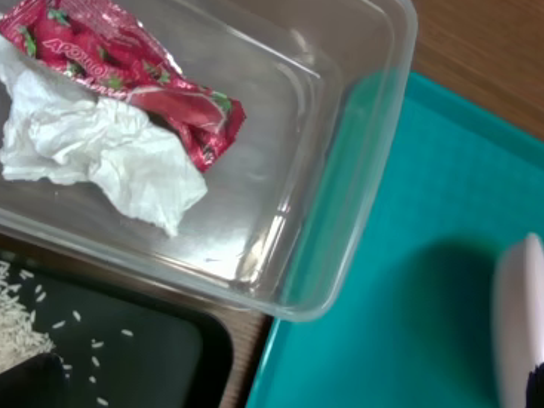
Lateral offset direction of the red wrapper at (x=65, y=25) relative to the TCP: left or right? Left
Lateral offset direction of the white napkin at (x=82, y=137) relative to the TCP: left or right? Left
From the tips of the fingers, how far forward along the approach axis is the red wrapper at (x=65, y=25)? 20 cm
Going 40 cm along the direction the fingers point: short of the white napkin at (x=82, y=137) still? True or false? False
